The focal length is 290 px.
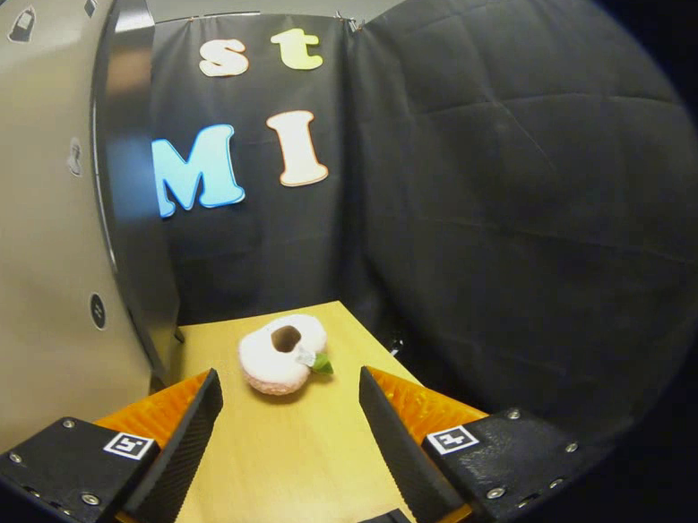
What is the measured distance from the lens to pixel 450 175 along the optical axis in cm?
77.2

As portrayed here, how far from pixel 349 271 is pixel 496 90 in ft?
2.788

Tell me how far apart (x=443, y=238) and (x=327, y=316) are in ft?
1.402

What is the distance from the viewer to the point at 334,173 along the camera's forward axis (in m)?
0.943

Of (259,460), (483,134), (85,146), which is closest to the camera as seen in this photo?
(85,146)

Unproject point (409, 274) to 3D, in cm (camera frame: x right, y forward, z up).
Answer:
(20.2, 94.0, -5.0)

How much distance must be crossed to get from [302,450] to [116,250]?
429 millimetres

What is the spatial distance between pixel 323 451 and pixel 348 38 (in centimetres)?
158.8

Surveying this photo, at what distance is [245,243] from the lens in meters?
0.852

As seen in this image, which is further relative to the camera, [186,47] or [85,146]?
[186,47]

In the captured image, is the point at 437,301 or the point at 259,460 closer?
the point at 259,460

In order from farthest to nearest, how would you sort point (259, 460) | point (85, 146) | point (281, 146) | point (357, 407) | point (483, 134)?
point (281, 146) > point (483, 134) > point (357, 407) > point (259, 460) > point (85, 146)

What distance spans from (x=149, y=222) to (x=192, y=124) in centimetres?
55.7

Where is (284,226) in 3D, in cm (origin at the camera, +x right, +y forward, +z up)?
(-20.6, 89.5, 12.9)

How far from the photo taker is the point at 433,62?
682 millimetres

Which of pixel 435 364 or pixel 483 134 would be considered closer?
pixel 483 134

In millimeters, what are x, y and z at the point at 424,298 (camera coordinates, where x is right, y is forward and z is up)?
(249, 906, -137)

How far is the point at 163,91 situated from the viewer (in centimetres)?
66.1

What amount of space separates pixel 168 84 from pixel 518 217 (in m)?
1.200

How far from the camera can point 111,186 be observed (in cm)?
23.6

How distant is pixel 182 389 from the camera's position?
110 millimetres

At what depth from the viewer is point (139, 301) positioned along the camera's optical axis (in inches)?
11.76

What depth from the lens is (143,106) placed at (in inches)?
14.73
